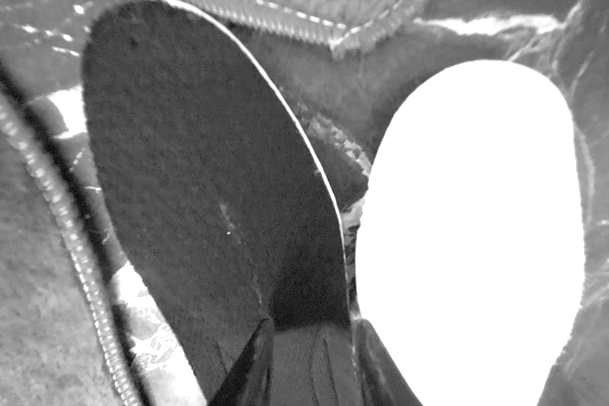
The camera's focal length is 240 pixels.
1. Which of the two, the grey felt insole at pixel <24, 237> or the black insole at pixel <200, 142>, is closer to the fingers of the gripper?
The black insole
